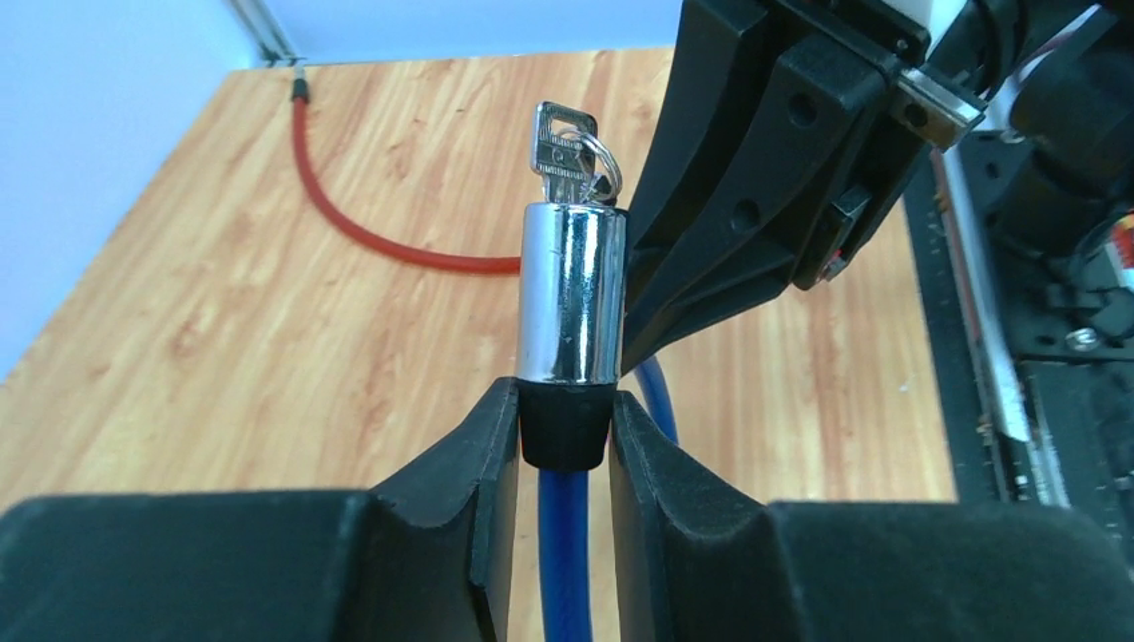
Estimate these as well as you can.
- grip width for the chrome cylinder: 2.3 centimeters.
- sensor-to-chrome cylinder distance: 12.1 centimeters.
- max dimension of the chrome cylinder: 3.8 centimeters.
